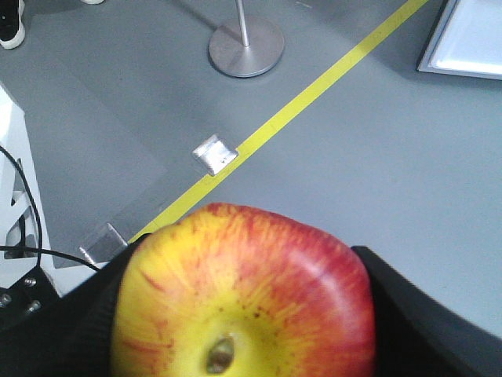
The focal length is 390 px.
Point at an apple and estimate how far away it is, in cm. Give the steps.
Position in the image: (236, 290)
Edges: (119, 290), (369, 290)
Span in the image = 369 - 119 = 250 px
Physical span ≈ 6.1 cm
Distance from the camera = focal length · physical span / span in the image = 390 · 6.1 / 250 = 9.5 cm
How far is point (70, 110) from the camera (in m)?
1.421
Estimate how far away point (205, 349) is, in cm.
8.8
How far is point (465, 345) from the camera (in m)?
0.069
